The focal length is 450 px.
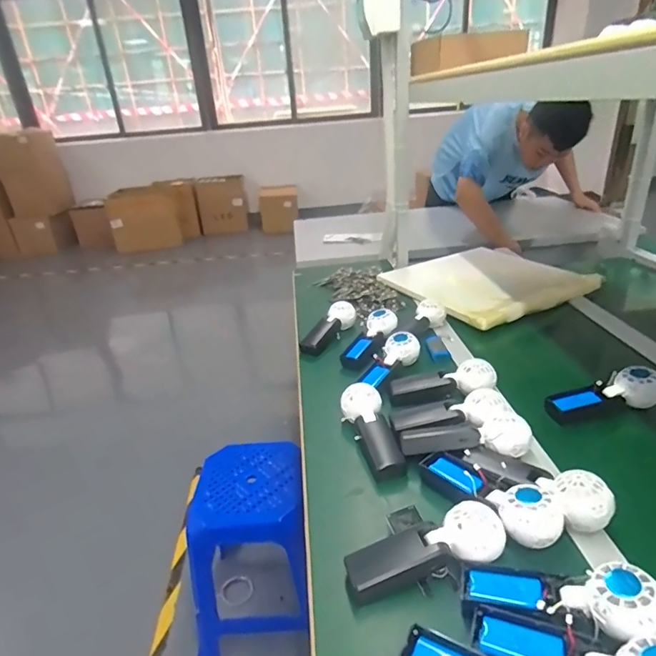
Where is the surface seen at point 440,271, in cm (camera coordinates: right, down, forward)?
(29.6, -14.9, 118.7)

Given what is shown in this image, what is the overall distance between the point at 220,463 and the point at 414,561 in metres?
0.718

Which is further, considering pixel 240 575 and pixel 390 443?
pixel 240 575

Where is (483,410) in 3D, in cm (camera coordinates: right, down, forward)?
(22.3, 11.8, 64.8)

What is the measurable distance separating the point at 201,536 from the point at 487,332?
736mm

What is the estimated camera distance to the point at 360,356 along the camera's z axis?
856mm

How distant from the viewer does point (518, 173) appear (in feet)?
5.036

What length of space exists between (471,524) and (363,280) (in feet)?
2.533

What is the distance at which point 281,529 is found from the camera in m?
0.935

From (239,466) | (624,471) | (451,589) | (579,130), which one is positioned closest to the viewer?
(451,589)

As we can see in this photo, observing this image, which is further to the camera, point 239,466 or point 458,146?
point 458,146

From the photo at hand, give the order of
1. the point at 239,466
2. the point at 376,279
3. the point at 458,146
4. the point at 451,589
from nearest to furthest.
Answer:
the point at 451,589
the point at 239,466
the point at 376,279
the point at 458,146

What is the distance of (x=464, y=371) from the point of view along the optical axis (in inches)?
28.90

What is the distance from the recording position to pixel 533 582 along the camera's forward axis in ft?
1.444

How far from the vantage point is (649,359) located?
2.616 ft

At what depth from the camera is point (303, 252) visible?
6.574ft

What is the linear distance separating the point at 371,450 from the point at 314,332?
1.196ft

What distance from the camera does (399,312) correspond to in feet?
3.449

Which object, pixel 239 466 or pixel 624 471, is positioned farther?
pixel 239 466

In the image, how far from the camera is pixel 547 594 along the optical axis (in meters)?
0.431

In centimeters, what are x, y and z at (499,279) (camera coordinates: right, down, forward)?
(41.6, -11.7, 109.4)

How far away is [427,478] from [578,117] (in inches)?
47.99

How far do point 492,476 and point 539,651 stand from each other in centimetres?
19.1
